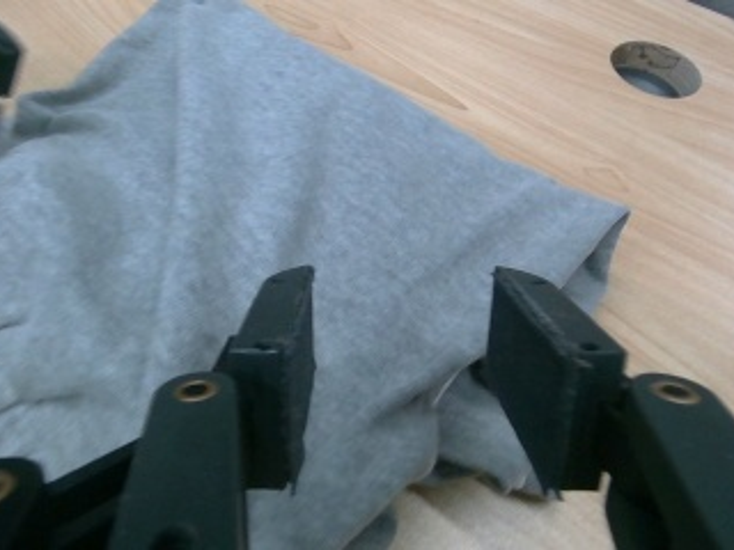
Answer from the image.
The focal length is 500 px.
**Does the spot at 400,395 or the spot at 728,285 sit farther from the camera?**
the spot at 728,285

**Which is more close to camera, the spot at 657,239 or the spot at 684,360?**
the spot at 684,360

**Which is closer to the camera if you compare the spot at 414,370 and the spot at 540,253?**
the spot at 414,370

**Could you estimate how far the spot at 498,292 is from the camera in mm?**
about 88 mm

